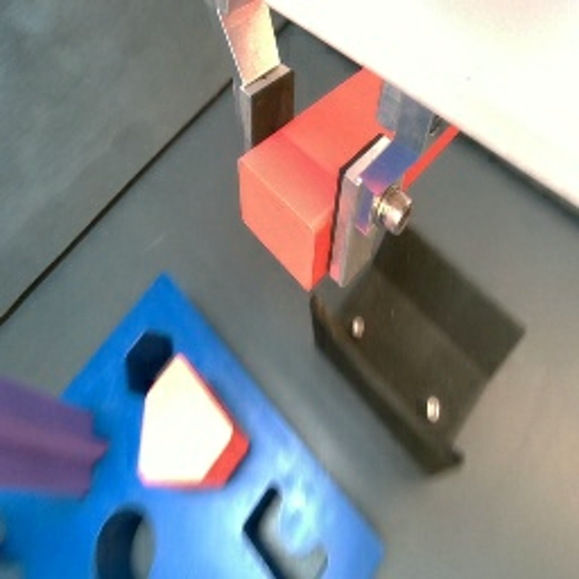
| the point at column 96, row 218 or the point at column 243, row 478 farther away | The point at column 96, row 218 |
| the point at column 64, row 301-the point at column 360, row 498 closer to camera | The point at column 360, row 498 |
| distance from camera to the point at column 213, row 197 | 0.383m |
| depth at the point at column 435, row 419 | 0.274m |
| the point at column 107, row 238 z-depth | 0.384m |
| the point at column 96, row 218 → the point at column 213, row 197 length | 0.137m |
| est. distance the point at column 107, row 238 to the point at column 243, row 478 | 0.259m |
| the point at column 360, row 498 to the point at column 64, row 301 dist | 0.322m |
